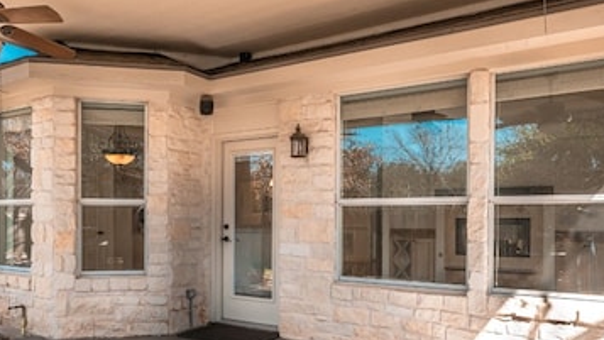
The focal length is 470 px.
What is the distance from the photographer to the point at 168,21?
15.2 feet

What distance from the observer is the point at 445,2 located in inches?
176

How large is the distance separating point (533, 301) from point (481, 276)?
16.5 inches

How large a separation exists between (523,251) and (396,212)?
1090 millimetres

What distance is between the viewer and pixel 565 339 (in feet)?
12.2

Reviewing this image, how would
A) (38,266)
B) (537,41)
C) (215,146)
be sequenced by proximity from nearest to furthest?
(537,41), (38,266), (215,146)

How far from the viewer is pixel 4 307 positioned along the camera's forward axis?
4809mm

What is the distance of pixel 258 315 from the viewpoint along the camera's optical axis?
16.8 ft

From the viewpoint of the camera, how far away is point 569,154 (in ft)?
13.1

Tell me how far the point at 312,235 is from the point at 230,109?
1737 millimetres

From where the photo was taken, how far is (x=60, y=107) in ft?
15.4

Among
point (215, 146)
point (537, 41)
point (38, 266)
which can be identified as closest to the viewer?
point (537, 41)

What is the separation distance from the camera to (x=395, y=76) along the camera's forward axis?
447 cm

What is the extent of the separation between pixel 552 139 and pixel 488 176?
21.4 inches

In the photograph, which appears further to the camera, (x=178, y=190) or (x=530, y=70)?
(x=178, y=190)

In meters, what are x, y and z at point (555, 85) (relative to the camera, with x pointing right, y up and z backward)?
(1.97, 0.64, -4.03)

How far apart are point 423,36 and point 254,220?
253 centimetres

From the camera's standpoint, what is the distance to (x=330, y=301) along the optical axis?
4566mm

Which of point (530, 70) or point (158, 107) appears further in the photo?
point (158, 107)

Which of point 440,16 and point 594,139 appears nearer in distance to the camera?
point 594,139

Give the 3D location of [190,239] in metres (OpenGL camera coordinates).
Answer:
(-1.25, -0.78, -5.12)

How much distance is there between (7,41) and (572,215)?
4853mm

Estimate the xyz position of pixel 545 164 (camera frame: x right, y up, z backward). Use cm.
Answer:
(193, 2, -403)
